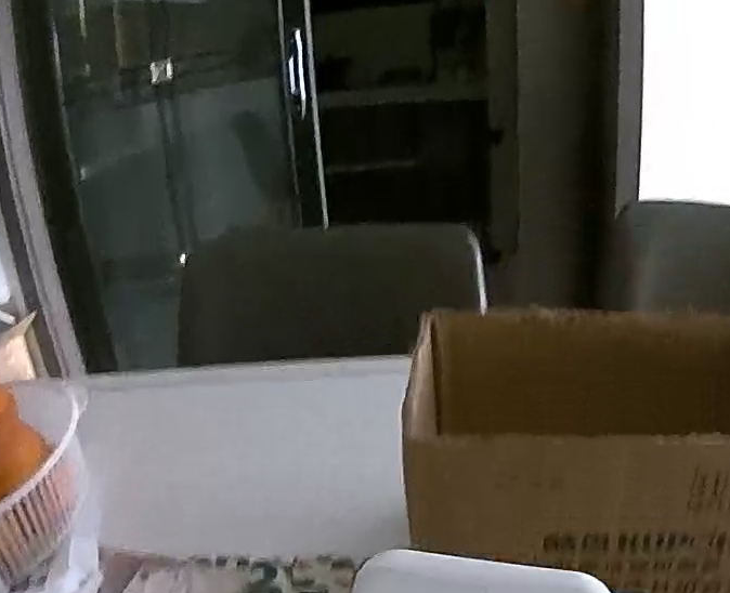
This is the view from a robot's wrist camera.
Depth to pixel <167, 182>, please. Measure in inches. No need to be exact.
The depth is 65 inches.

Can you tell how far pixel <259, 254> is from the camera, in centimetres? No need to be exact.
It's about 79 centimetres away.

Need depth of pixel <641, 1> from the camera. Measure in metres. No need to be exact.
Depth: 1.25 metres.

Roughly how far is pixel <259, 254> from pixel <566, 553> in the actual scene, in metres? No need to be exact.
About 0.57 metres.

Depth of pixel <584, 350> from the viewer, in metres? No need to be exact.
Somewhere near 0.41 metres.

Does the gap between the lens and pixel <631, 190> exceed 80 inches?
No.

